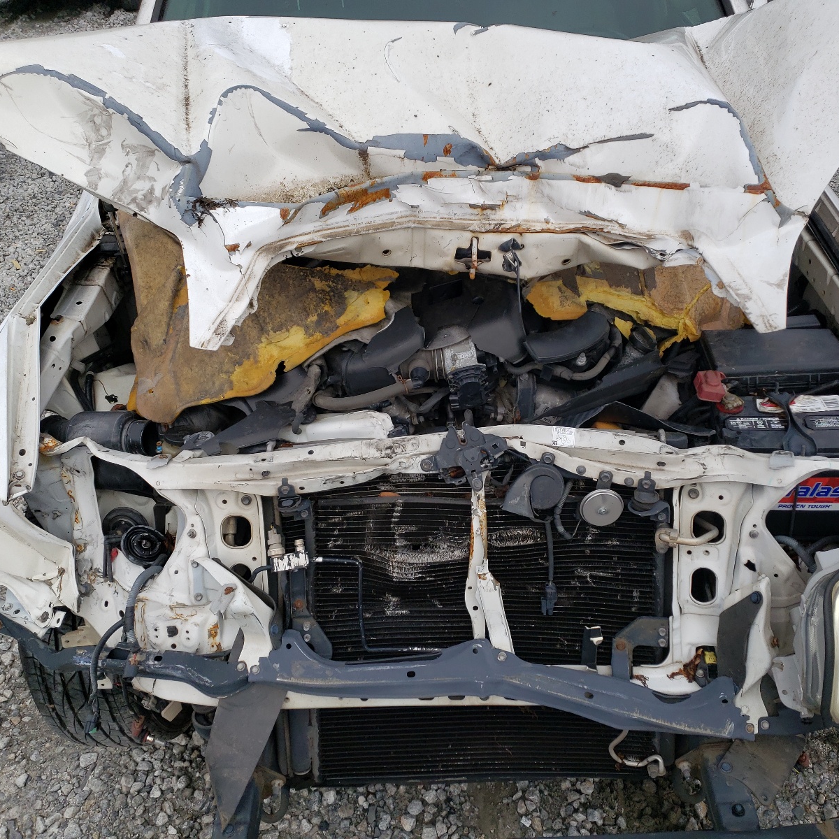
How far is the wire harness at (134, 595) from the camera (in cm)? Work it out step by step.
Edges: (164, 553), (132, 649)
Actual size: about 16.9 cm
Apparent size = sqrt((164 - 132)^2 + (649 - 553)^2) = 101 px
Focal length: about 840 px
Depth = focal length * actual size / apparent size = 840 * 16.9 / 101 = 140.6 cm
